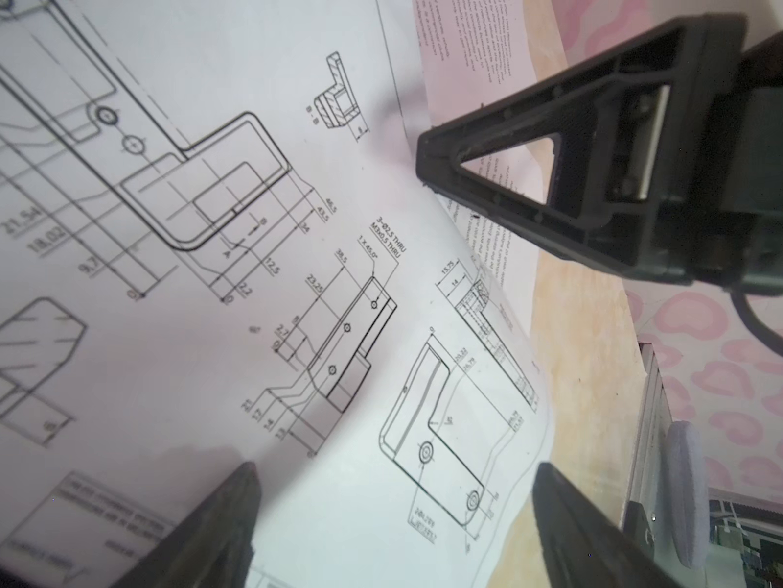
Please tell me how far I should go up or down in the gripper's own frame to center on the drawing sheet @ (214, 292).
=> 46mm up.
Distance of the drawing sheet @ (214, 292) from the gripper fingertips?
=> About 71mm.
